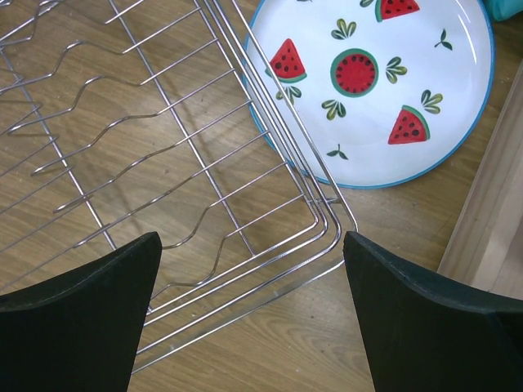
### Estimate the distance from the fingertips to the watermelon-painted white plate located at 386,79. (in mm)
213 millimeters

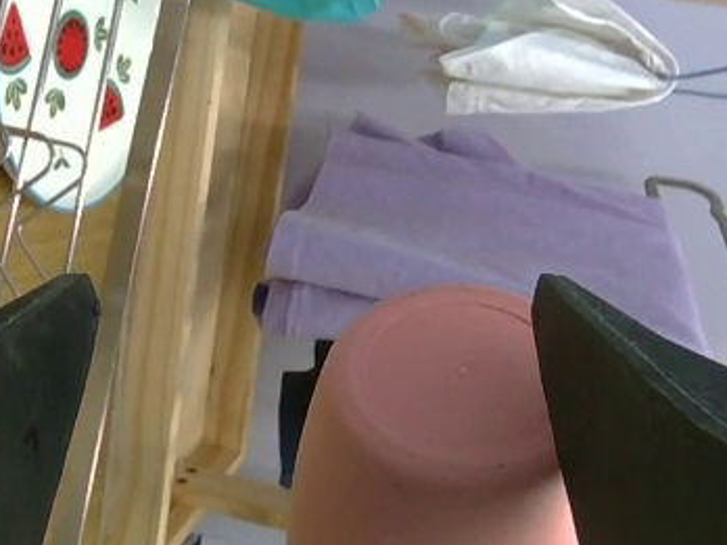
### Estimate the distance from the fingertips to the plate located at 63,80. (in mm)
388 millimeters

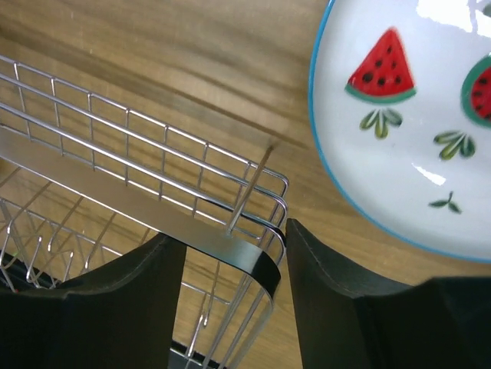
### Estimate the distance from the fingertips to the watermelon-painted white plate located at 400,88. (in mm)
115 millimeters

